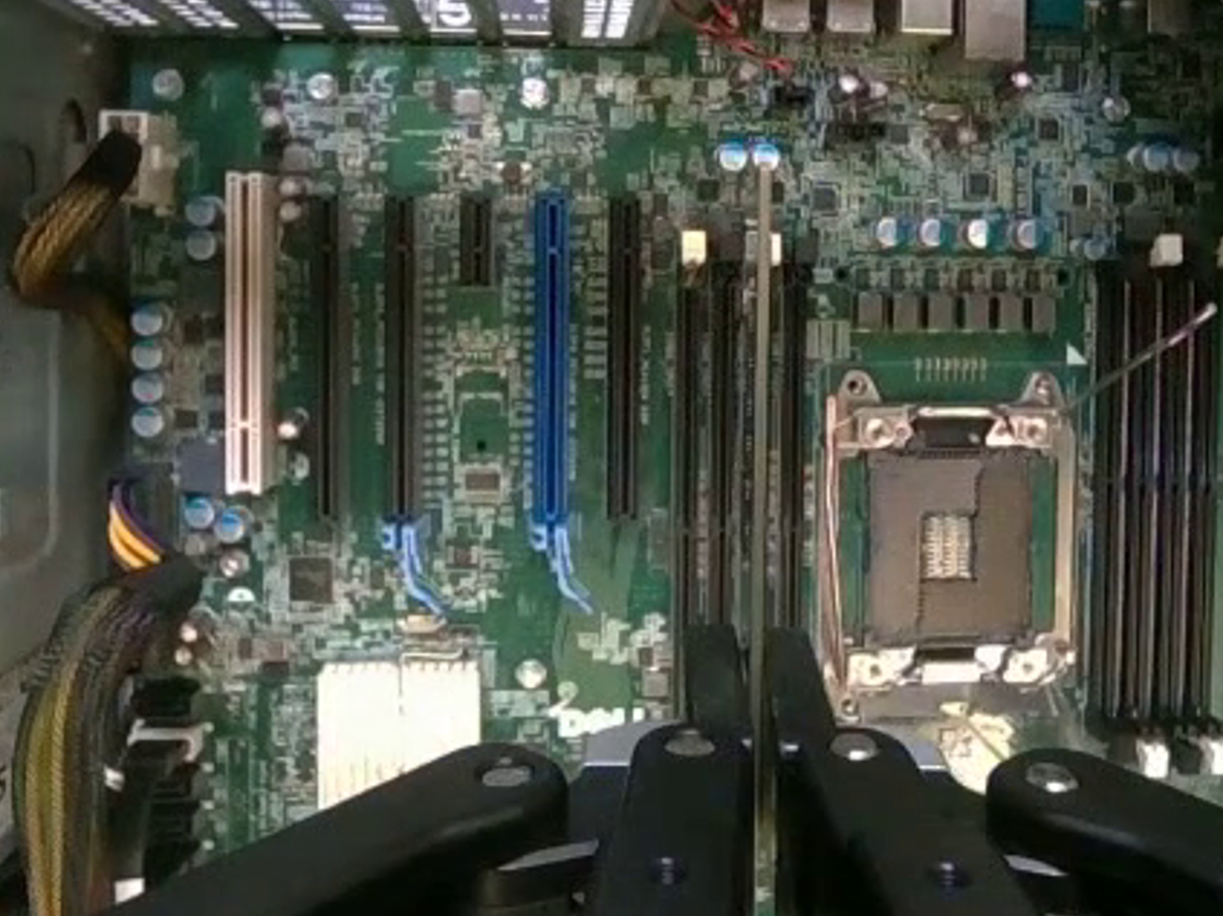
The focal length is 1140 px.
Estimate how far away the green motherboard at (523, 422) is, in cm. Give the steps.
True size ≈ 27.6 cm
Edge pixels: (135, 450), (1098, 381)
Size in pixels = √((1098 − 135)² + (450 − 381)²) = 965 px
Depth = focal length × true size / size in pixels = 1140 × 27.6 / 965 = 32.6 cm
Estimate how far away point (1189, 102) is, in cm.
33.8
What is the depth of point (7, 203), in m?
0.26
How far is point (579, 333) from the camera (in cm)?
32.4
